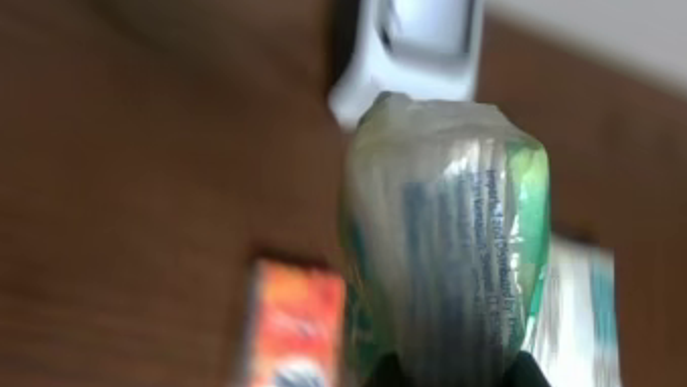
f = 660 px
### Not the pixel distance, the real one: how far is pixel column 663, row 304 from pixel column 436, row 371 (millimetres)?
548

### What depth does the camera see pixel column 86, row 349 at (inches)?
13.7

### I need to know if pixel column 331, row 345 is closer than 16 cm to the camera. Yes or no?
no

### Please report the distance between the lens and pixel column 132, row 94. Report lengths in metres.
0.396

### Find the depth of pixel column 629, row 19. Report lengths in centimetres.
57.2

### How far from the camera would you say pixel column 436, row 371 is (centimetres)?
8.0

